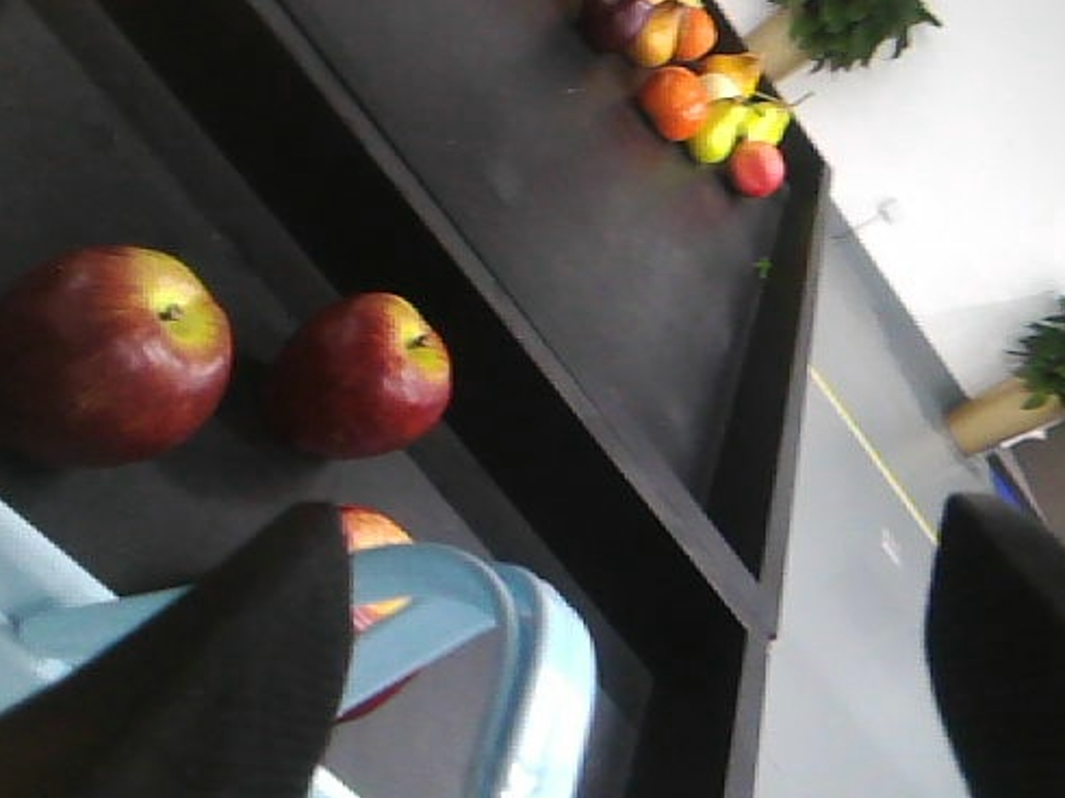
How wide is the orange located at 675,98 from the gripper's point of view, in inches? Roughly is fine.

About 3 inches, judging by the image.

Range to the red apple located at 105,363, in inches? Roughly is fine.

About 14 inches.

Give me the range from the camera to the orange located at 675,98. Give it in inches. Roughly is fine.

About 52 inches.

